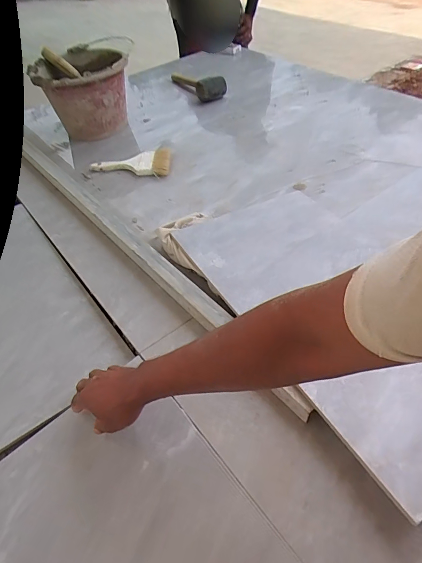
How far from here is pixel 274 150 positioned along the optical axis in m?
1.055

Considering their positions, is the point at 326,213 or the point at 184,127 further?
the point at 184,127

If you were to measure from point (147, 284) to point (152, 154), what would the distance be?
0.479 meters

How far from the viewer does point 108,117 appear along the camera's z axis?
114.7cm

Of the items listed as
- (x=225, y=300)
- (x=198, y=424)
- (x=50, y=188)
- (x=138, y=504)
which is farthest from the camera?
(x=50, y=188)

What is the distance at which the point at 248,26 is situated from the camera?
6.811 ft

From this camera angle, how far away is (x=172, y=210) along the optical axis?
897mm

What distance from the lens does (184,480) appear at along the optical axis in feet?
1.617

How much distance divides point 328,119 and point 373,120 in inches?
5.03

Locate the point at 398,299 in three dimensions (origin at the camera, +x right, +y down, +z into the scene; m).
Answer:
(0.115, 0.011, 0.229)

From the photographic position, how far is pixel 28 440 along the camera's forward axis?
1.865 ft

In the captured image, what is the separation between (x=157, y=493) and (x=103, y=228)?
585mm

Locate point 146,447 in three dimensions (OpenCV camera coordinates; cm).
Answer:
(-9.2, 23.6, 53.4)

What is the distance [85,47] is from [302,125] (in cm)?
74.1

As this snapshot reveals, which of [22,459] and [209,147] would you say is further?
[209,147]

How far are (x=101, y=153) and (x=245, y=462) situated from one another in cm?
91.3

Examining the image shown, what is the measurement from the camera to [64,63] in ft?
3.831

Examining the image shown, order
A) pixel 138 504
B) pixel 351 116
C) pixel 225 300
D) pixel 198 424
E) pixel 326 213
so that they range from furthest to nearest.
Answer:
1. pixel 351 116
2. pixel 326 213
3. pixel 225 300
4. pixel 198 424
5. pixel 138 504

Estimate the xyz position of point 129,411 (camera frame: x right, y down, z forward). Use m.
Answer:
(-0.100, 0.159, 0.458)

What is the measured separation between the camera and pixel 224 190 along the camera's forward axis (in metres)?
0.944

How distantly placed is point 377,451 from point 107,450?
1.201 ft

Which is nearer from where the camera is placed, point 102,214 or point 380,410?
point 380,410

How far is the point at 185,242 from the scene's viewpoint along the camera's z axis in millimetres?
743
